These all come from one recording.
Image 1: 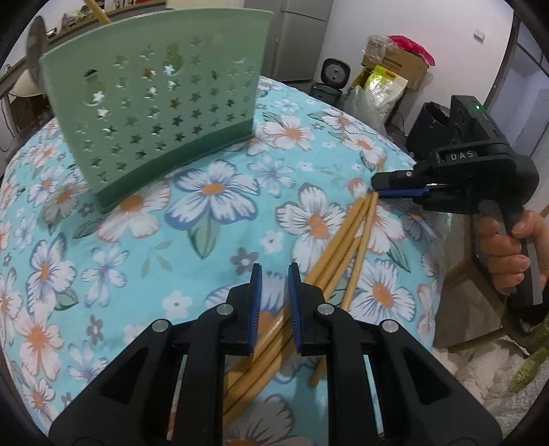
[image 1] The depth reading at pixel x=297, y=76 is 178.3 cm.
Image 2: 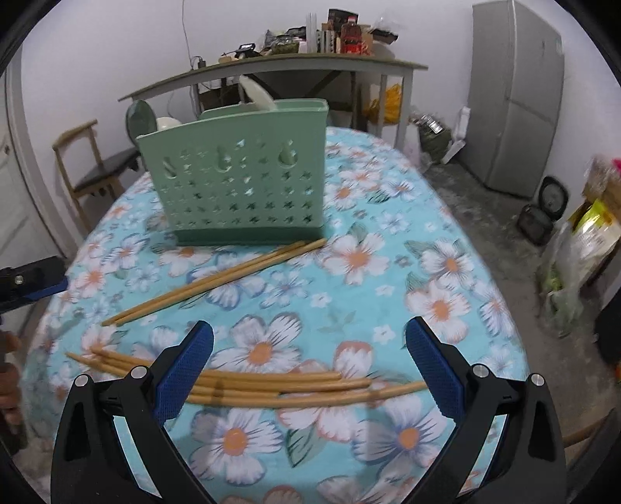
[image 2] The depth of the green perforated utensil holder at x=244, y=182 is 20.9 cm.
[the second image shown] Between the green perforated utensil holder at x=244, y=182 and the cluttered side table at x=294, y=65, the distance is 67.5 cm.
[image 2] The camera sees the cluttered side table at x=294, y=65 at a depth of 59.6 cm.
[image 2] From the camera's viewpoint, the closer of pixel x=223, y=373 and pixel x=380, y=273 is pixel x=223, y=373.
